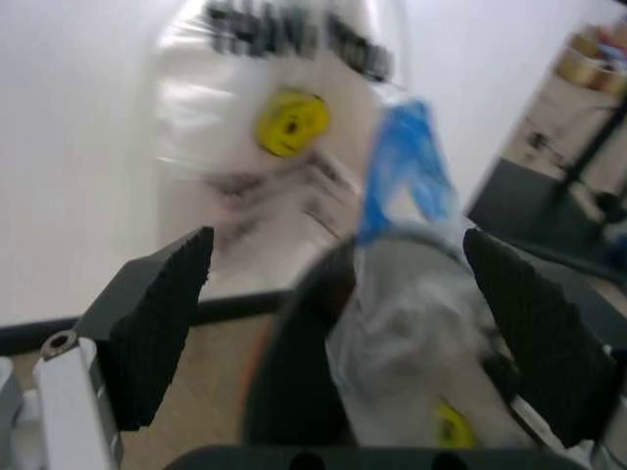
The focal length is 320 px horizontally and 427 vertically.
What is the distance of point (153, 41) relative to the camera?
0.324m

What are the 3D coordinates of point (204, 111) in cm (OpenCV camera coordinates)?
(-11.6, -10.1, 33.8)

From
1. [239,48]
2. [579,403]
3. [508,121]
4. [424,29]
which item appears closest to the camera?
[579,403]

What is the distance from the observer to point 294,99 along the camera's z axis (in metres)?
0.382

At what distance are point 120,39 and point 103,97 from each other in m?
0.053

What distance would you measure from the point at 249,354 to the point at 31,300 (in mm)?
336

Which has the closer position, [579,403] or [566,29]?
[579,403]

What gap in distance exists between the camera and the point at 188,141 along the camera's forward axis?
0.346 m

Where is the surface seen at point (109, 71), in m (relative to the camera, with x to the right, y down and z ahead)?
(-0.212, -0.129, 0.327)

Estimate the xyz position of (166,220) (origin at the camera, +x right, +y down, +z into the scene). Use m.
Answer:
(-0.175, -0.015, 0.377)

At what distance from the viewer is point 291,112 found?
1.266 ft

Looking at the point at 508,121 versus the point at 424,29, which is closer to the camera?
the point at 424,29

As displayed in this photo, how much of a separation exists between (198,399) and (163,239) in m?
0.251

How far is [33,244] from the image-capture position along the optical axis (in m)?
0.403

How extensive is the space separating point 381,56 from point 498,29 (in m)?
0.248

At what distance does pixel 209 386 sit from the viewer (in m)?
0.552

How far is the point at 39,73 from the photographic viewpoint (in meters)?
0.308

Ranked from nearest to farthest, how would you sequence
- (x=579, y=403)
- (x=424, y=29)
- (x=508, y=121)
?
(x=579, y=403), (x=424, y=29), (x=508, y=121)

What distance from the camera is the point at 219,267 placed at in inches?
17.45

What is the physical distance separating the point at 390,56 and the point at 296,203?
0.212 meters

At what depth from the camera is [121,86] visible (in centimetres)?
33.9

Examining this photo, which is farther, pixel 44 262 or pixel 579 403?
pixel 44 262

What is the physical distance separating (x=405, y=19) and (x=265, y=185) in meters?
0.244
